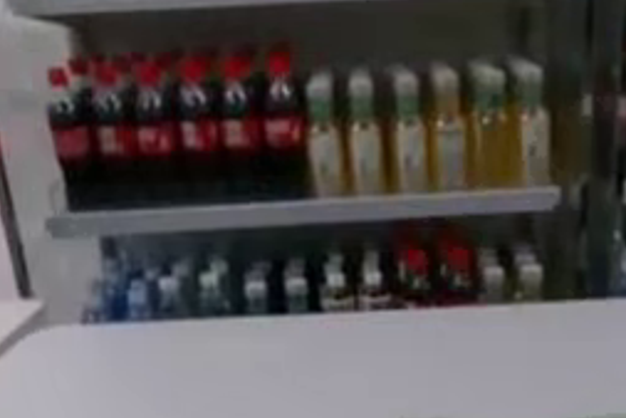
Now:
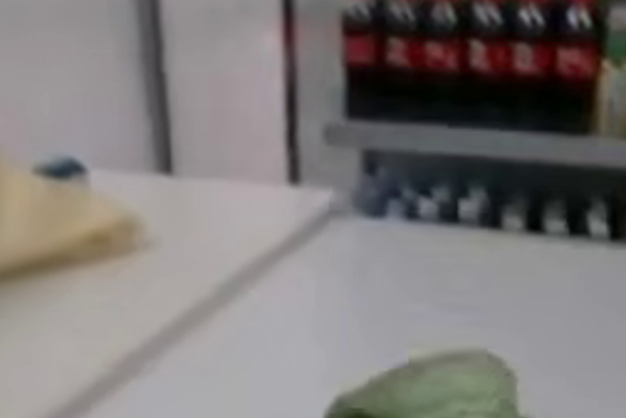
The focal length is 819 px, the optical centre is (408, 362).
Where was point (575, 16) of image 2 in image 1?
[276, 88]
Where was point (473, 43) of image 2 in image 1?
[184, 124]
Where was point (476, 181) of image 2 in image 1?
[215, 252]
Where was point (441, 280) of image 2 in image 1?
[130, 377]
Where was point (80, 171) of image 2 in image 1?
out of view
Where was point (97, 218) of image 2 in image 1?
out of view
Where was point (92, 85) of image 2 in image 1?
out of view
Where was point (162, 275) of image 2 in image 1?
out of view
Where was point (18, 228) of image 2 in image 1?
out of view
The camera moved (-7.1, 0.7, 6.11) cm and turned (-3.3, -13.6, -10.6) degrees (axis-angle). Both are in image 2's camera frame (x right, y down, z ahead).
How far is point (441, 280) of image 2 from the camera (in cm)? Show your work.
Same point in image 1: (130, 377)
Lens distortion: small
Corrected for the turn = (130, 377) rotated by (3.3, 13.6, 10.6) degrees = (339, 299)
Disparity in x = 339 - 441 = -102 px
Pixels from centre = 339 - 408 = -69 px
Depth = (focal length * move right - pixels from centre * move ahead) / disparity = (819 * (-7.1) - (-69) * 6.11) / (-102) = (-5814.9 - (-421.59)) / (-102) = -5393.31 / (-102) = 52.9 cm
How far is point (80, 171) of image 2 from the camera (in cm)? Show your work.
Same point in image 1: out of view, so can't triangulate
Depth: about 67.0 cm
